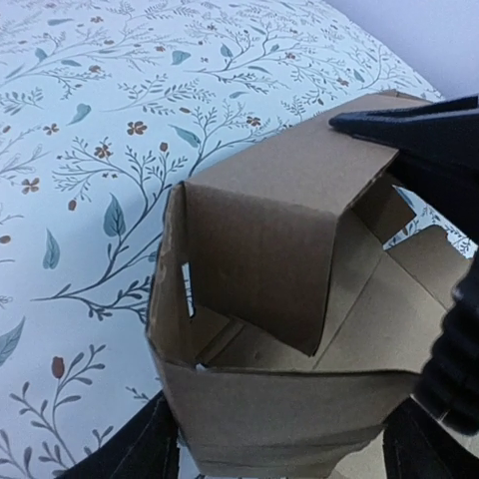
Q1. How far off is the box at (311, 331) from the fingertips in each gripper direction?
A1. 0.007 m right, 0.029 m up and 0.004 m forward.

